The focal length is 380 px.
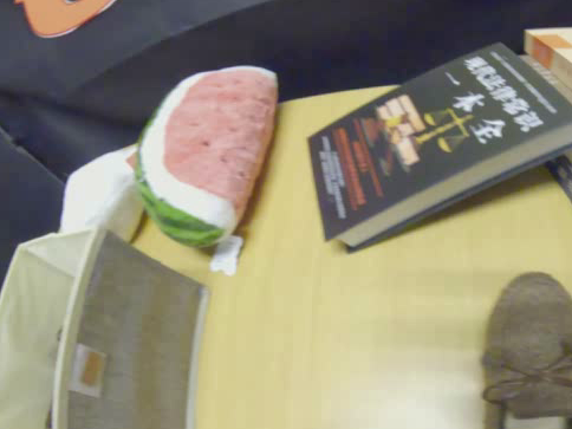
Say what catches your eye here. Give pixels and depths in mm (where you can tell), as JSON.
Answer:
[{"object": "dark book", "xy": [436, 138], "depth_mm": 326}, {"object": "watermelon-slice cushion", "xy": [206, 157], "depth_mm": 405}, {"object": "storage box", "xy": [93, 381]}, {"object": "brown shoe", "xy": [535, 357], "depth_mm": 187}]

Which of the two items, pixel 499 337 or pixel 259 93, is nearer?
pixel 499 337

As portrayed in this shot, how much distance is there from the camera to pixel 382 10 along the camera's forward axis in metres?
0.510

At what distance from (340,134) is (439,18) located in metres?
0.316

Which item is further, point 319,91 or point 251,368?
point 319,91

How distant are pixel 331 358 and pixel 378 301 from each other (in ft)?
0.241

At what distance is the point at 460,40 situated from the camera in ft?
1.714

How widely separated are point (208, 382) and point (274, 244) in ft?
0.603

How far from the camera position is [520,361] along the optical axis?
0.192 m

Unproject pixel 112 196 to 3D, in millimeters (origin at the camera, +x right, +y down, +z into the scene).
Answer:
(-246, -41, 492)

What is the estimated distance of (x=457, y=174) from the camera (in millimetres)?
296

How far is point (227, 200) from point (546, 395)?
353 mm

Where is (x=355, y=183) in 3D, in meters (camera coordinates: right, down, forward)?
(0.065, -0.034, 0.364)

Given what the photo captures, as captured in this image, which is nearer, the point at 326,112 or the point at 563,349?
the point at 563,349

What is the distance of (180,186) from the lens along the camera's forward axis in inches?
15.57

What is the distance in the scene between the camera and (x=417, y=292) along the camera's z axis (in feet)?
1.048

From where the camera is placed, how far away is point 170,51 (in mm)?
631

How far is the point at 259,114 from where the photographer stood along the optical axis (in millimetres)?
484
